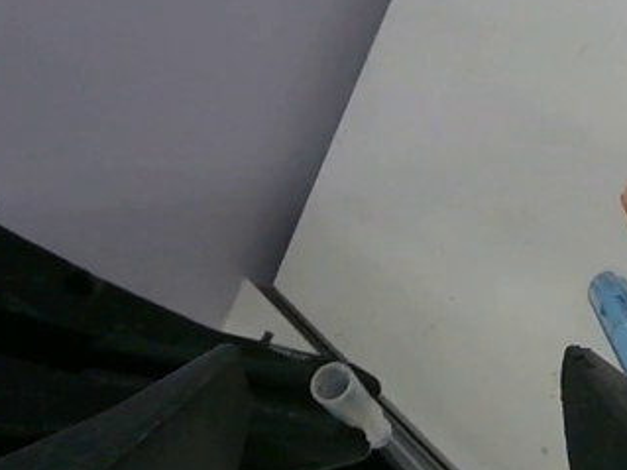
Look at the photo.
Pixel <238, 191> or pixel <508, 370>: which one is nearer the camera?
Pixel <508, 370>.
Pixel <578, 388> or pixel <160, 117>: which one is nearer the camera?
Pixel <578, 388>.
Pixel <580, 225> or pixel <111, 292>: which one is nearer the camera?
Pixel <111, 292>.
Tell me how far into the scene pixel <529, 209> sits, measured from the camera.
18.9 in.
